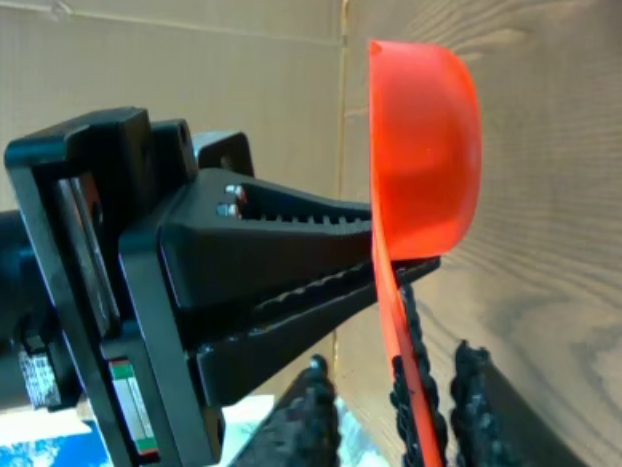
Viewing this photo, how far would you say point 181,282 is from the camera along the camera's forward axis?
0.411 feet

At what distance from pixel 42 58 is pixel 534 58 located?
27.20 inches

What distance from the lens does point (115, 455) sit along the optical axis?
14.4cm

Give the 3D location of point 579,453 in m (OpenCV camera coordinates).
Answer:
(0.163, 0.134, 0.299)

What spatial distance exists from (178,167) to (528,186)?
272 millimetres

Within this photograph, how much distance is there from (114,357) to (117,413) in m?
0.02

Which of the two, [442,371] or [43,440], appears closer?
[442,371]

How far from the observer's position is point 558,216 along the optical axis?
32.0 centimetres

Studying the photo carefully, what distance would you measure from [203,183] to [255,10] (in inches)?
29.05

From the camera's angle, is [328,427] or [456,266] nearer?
[328,427]

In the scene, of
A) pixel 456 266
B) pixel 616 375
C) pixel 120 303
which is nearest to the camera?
pixel 120 303

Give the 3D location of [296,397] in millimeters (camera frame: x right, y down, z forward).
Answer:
(-2, 25, 82)

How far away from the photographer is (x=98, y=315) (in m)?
0.13

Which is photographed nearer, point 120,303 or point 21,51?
point 120,303

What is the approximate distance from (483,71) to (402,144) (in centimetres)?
34.0

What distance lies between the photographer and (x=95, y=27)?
778mm

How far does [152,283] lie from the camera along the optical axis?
0.411 feet

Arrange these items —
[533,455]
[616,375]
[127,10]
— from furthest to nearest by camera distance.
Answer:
[127,10]
[616,375]
[533,455]

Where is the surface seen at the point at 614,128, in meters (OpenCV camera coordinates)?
(0.171, -0.059, 0.272)

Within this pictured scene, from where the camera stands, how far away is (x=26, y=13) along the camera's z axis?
2.496 feet

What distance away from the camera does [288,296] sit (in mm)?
147

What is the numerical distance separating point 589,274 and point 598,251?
1.6 centimetres

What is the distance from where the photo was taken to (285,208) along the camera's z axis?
17.0 cm
